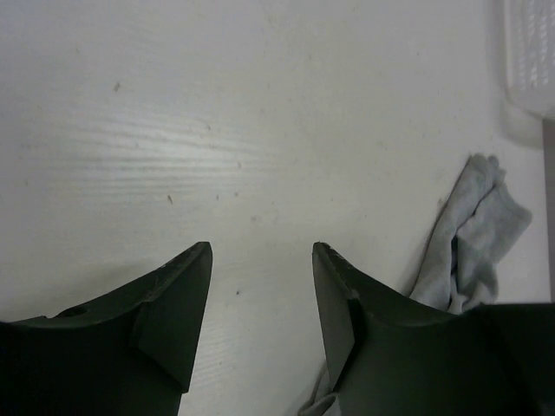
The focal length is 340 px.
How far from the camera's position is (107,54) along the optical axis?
172 mm

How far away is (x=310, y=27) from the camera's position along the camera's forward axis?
25.8 centimetres

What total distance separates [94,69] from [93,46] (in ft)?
0.039

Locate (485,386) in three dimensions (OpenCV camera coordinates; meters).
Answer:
(0.023, 0.019, 0.036)

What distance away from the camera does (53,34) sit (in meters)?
0.158

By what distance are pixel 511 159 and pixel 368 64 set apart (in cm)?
34.1

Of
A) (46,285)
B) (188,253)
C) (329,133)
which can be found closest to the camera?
(188,253)

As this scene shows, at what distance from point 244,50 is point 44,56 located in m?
0.115

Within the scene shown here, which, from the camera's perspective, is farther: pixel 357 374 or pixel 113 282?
pixel 113 282

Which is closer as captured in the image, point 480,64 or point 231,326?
point 231,326

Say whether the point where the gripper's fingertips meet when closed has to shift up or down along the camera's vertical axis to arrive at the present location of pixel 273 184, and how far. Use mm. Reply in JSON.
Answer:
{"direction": "up", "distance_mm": 36}

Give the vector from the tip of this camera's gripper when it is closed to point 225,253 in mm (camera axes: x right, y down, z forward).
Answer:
(-23, 9, 61)

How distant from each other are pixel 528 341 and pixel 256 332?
205 mm

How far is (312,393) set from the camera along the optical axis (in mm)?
252

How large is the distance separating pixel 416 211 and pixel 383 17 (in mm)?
190

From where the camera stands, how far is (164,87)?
0.190m

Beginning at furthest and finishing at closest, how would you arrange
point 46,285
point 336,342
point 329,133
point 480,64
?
point 480,64, point 329,133, point 46,285, point 336,342

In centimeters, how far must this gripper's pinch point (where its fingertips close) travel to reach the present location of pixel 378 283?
6.5

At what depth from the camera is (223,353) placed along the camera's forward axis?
0.208 metres

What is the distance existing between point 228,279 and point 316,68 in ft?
0.571

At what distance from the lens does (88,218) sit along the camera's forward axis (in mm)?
166

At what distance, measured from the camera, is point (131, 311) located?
7.4 cm

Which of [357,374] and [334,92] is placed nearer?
[357,374]

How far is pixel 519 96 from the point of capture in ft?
1.591

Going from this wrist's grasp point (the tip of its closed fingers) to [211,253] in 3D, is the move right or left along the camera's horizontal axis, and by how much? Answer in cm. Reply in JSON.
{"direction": "left", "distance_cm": 2.4}

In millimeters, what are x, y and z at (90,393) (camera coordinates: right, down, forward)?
(-33, 32, 60)

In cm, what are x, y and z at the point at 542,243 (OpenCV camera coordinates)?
(46.8, 5.4, 57.6)
